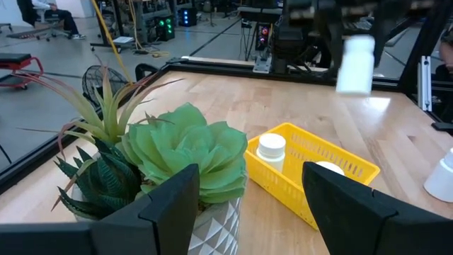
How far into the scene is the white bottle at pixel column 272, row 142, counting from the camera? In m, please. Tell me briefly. 0.315m, roughly.
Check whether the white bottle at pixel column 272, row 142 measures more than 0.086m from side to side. No
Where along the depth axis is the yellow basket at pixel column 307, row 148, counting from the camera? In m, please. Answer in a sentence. Its depth is about 0.368m.
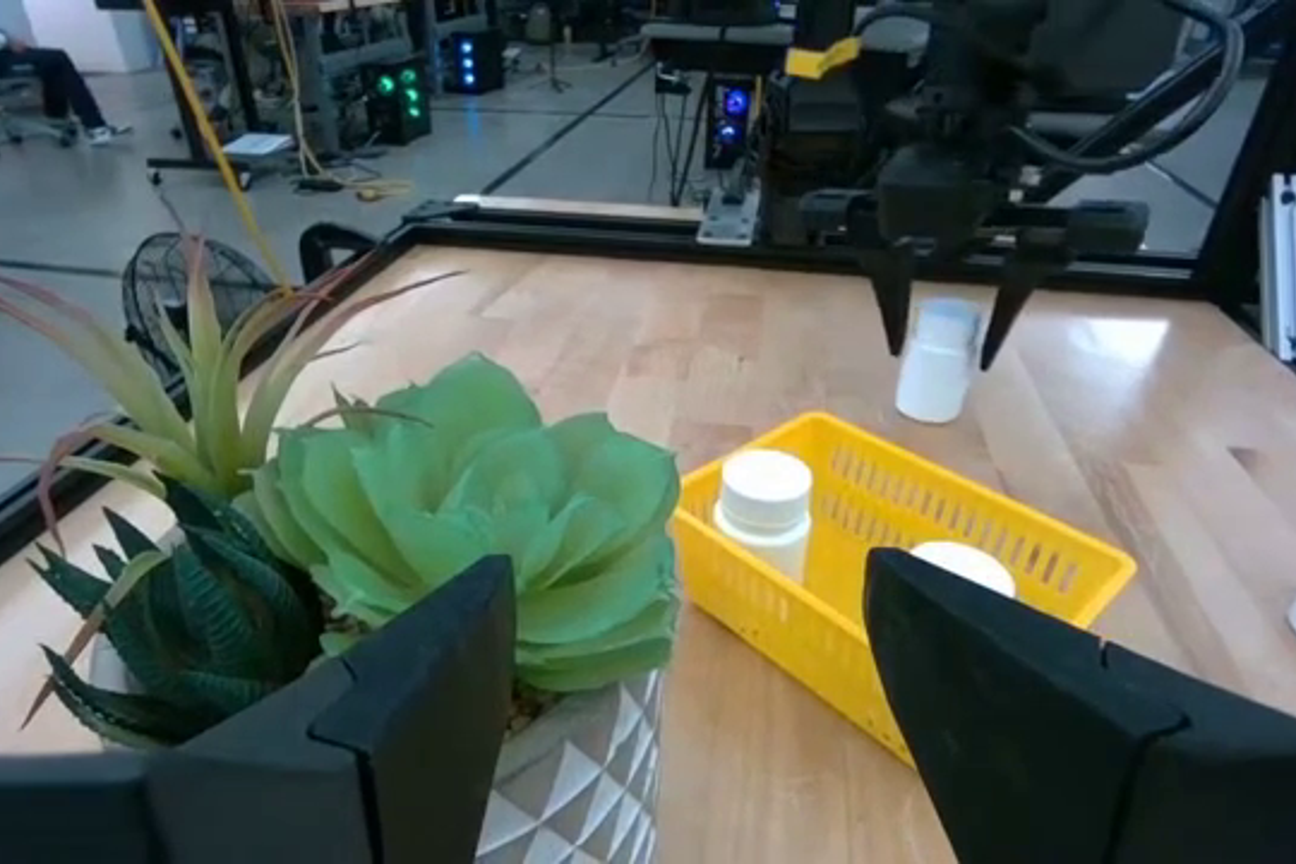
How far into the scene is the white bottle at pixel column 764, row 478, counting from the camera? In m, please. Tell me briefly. 0.311m, roughly.
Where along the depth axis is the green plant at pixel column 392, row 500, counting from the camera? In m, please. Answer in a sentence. Its depth is about 0.162m.
